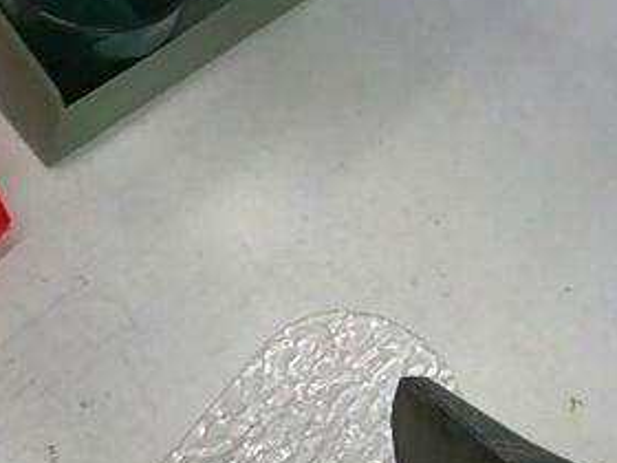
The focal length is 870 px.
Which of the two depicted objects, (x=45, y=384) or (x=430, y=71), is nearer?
(x=45, y=384)

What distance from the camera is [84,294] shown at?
1.246 feet

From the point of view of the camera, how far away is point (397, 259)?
17.48 inches

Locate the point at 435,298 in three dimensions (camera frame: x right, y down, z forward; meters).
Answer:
(0.062, 0.034, 0.444)

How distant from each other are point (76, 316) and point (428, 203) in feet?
0.634

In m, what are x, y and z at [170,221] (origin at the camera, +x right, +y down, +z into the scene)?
(-0.065, -0.004, 0.407)

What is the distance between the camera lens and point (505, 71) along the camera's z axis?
51.4 cm

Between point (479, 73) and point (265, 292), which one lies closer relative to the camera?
point (265, 292)

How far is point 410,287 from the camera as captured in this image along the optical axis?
0.441 meters

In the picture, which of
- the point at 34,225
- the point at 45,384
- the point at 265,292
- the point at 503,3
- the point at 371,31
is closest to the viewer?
the point at 45,384

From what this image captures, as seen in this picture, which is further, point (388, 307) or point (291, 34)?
point (291, 34)

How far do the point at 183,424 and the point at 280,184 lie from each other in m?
0.131

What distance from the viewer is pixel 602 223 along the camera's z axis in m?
0.499

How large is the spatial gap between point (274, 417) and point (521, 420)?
12.8cm

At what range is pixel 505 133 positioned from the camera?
1.633 ft

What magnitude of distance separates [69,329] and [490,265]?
220mm

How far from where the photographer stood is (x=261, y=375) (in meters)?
0.395

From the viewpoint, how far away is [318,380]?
40.5cm

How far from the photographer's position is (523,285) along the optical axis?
46.6cm

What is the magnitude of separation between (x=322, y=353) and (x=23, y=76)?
0.603ft

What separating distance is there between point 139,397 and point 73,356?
3.4 cm

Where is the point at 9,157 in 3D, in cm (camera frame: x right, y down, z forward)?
(-13.8, -3.4, 39.0)

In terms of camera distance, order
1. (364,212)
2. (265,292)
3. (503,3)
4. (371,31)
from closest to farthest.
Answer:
(265,292) → (364,212) → (371,31) → (503,3)
